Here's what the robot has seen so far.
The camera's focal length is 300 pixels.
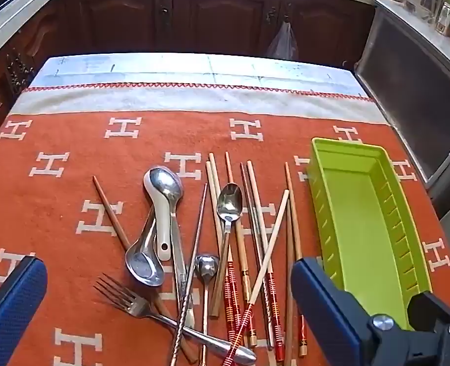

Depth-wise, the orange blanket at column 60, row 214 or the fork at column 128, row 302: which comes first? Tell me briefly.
The fork, it seems.

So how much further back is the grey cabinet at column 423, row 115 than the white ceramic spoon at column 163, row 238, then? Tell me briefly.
By about 45.0 centimeters.

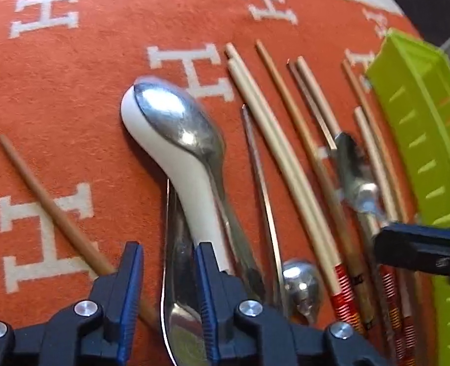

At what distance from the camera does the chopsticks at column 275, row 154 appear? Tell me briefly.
It's about 16.8 centimeters away.

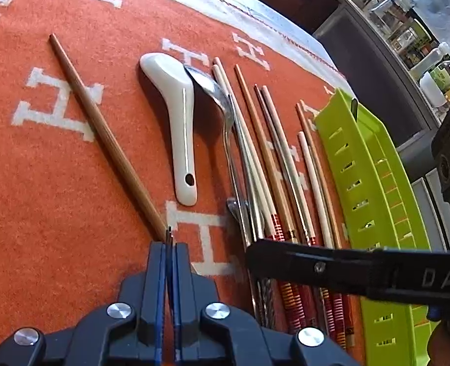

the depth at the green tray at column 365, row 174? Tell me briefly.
Estimated at 25.6 centimeters.

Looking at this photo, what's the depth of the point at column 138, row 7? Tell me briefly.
Around 23.5 centimeters.

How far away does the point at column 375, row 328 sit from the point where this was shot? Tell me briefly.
20.7 centimeters, roughly.

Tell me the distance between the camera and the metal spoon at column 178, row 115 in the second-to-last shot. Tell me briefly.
It's 13.8 centimeters away.

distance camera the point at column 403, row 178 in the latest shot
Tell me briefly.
Its depth is about 32.4 centimeters.

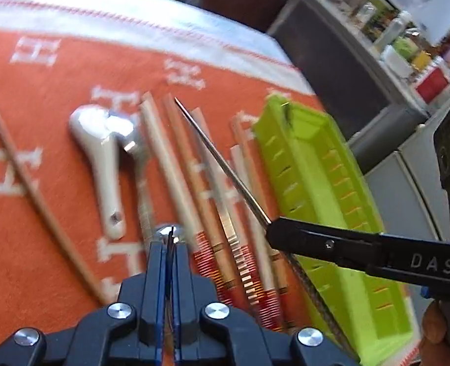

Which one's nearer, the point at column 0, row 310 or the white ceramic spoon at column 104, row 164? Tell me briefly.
That would be the point at column 0, row 310.

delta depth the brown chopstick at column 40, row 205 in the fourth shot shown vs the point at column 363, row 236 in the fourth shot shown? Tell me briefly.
4.3 centimeters behind.

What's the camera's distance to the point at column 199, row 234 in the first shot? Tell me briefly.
It's 31.2 centimeters away.

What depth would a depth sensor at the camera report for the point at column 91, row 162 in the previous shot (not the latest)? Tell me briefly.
It's about 14.1 centimeters away.

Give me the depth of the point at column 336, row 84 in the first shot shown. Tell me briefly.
I'd say 56.8 centimeters.

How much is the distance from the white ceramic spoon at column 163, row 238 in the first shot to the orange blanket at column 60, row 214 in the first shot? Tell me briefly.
approx 12.3 centimeters

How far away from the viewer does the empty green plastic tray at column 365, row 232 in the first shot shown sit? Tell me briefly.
I'd estimate 34.5 centimeters.

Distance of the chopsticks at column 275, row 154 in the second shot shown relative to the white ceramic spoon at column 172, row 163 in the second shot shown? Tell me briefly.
Around 6.3 centimeters, point to point.

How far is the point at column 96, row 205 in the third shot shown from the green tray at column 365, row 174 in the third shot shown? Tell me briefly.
22.6 centimeters or so.

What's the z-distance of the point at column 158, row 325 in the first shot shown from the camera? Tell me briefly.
That's 25.1 centimeters.

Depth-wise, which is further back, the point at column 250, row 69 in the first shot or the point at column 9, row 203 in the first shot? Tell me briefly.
The point at column 250, row 69 in the first shot.

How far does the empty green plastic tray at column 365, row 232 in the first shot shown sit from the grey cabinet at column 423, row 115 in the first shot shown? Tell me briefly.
I'd say 64.4 centimeters.

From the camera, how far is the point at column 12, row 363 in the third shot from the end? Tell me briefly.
5.3 centimeters from the camera.

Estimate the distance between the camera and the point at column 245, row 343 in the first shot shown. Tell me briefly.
25.3 centimeters, roughly.

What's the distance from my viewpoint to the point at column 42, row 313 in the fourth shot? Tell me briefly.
Approximately 14.2 centimeters.

